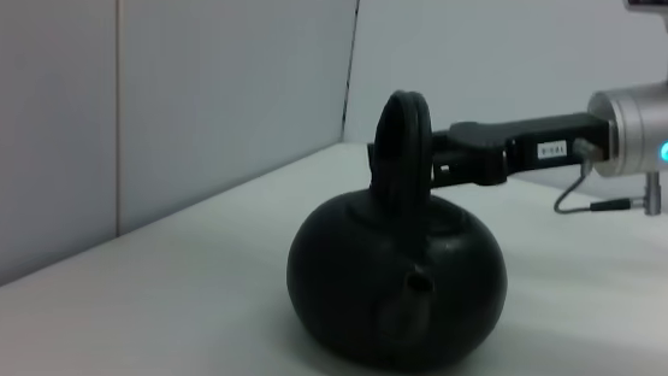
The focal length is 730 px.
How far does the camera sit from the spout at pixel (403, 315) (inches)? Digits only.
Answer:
14.2
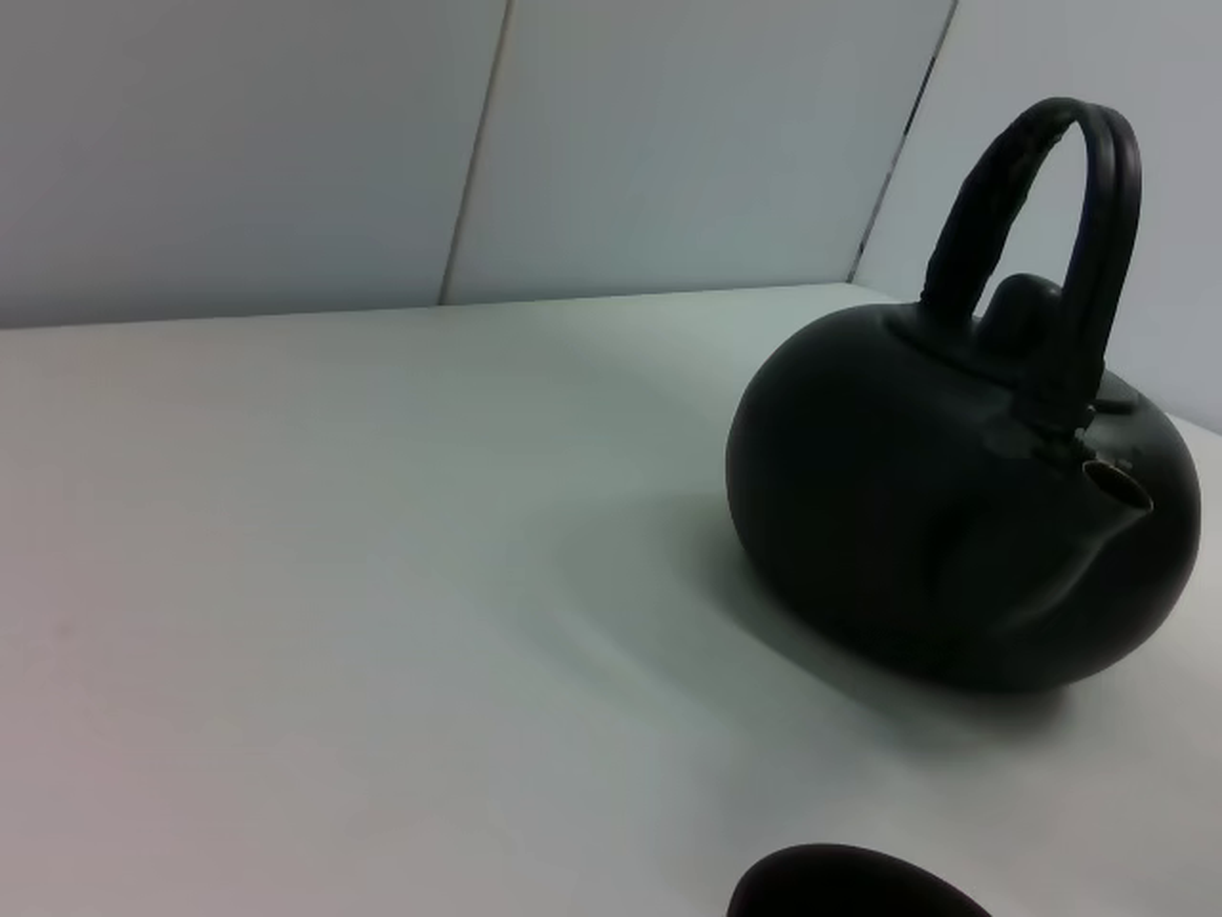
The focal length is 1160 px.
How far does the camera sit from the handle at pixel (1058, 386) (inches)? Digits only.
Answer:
11.0
